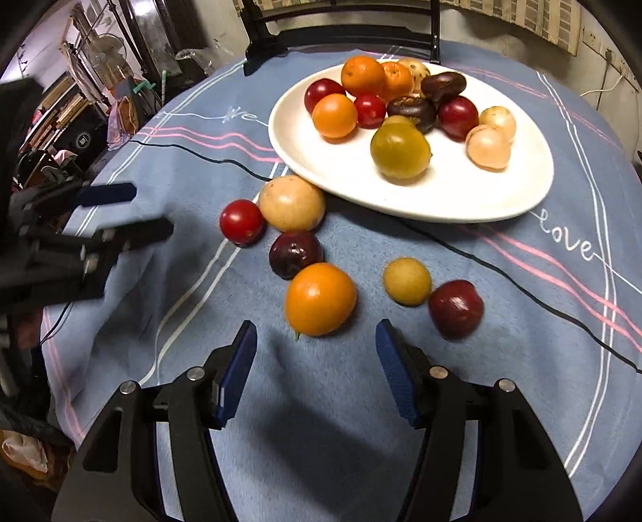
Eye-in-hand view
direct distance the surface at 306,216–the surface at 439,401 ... 12 cm
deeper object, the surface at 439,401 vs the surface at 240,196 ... the surface at 240,196
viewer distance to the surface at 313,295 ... 12 cm
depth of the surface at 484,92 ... 18 cm
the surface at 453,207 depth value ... 14 cm
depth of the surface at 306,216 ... 15 cm
